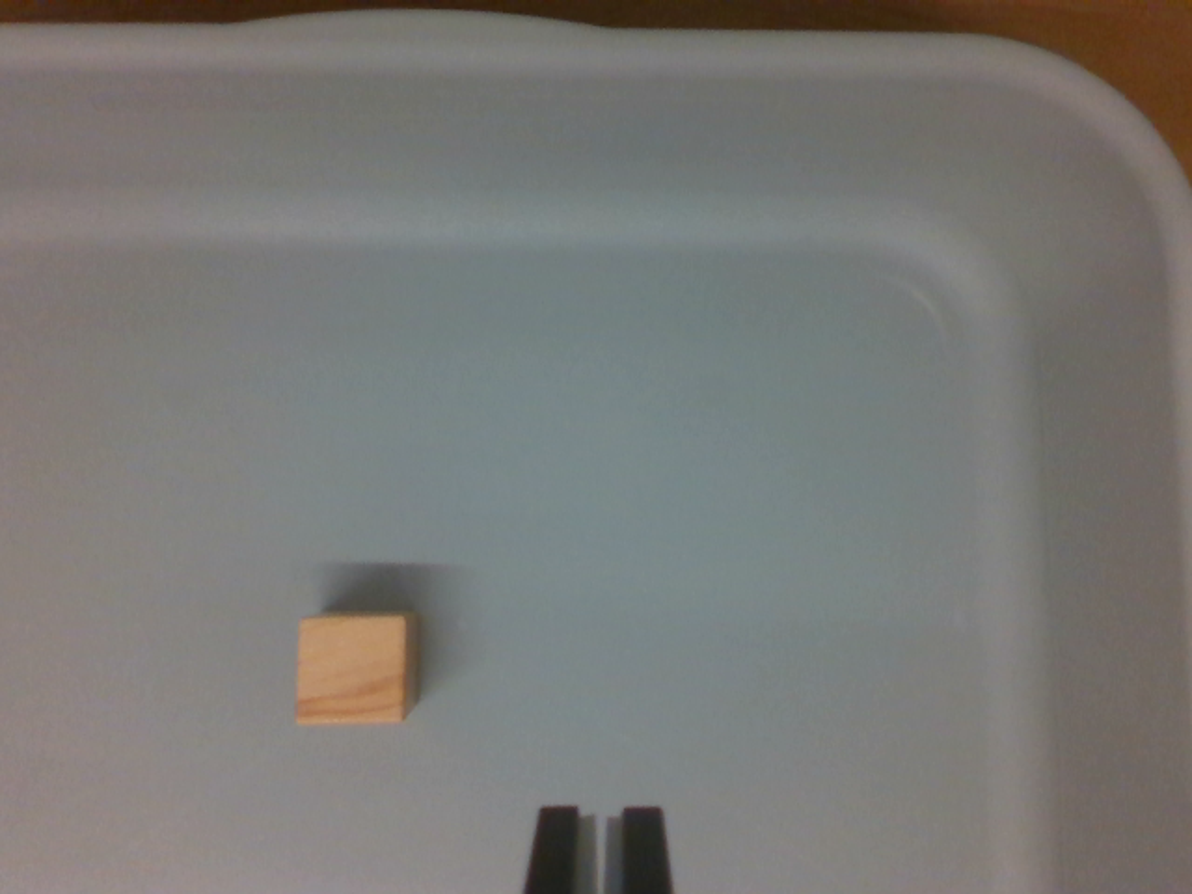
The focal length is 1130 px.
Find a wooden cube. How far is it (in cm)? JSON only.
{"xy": [354, 671], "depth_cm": 47.3}
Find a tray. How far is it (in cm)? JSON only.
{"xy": [1043, 373], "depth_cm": 52.5}
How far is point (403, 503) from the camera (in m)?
0.523
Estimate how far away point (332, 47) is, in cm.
43.3
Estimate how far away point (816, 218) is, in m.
0.542
